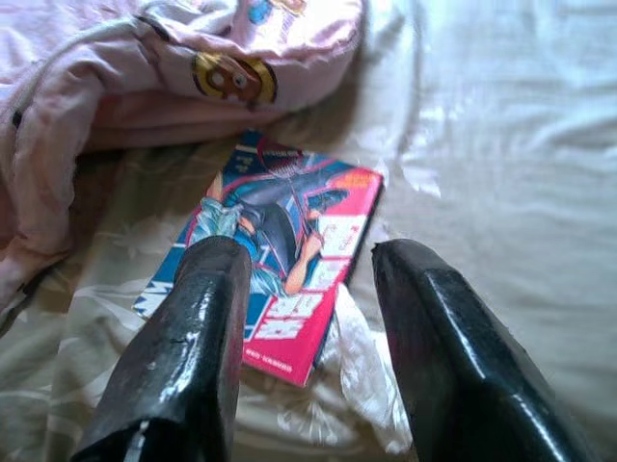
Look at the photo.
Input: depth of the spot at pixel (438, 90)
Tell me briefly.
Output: Roughly 46 centimeters from the viewpoint.
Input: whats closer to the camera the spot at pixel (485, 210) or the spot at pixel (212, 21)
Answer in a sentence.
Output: The spot at pixel (485, 210) is the nearer one.
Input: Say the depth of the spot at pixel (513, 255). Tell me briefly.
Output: Roughly 35 centimeters from the viewpoint.
